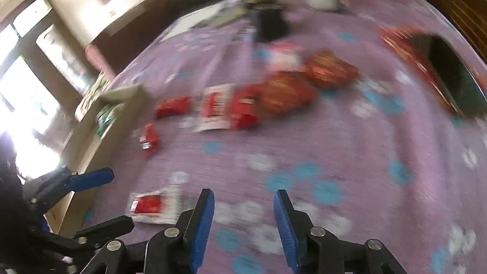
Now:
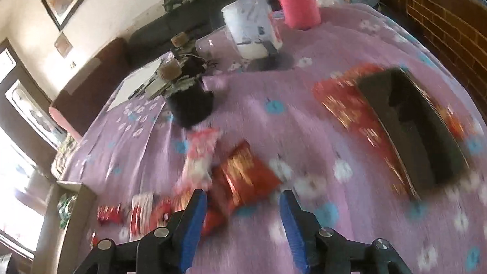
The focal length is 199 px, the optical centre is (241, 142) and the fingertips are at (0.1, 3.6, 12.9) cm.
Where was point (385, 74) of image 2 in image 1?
[431, 37]
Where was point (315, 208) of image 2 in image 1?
[384, 99]
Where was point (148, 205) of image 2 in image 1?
[226, 92]
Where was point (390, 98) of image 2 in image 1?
[435, 51]
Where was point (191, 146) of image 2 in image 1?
[274, 52]
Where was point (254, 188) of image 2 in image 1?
[346, 75]
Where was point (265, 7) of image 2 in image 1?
out of view
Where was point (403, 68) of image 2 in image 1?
[445, 38]
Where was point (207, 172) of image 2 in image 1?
[297, 65]
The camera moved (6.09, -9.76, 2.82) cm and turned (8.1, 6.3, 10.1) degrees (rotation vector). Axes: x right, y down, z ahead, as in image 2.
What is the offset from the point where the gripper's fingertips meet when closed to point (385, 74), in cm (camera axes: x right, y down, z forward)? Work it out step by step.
Match in image 1: (431, 37)
Lens distortion: too large to triangulate
Estimated depth ≈ 18.5 cm
Right of the camera ≈ 17.5 cm
Down from the camera ≈ -8.4 cm
From the fingertips = (right, down, depth) - fingertips = (17.5, -8.4, 18.5) - (0.1, 3.6, 12.9) = (17.4, -12.0, 5.6) cm
Between the fingers? no
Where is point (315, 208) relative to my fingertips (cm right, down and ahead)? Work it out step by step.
Match in image 1: (384, 99)
Lens distortion: too large to triangulate
Estimated depth ≈ 15.1 cm
Right of the camera ≈ 6.1 cm
Down from the camera ≈ 5.4 cm
From the fingertips = (right, down, depth) - fingertips = (6.1, 5.4, 15.1) - (0.1, 3.6, 12.9) = (6.0, 1.8, 2.2) cm
Between the fingers? no
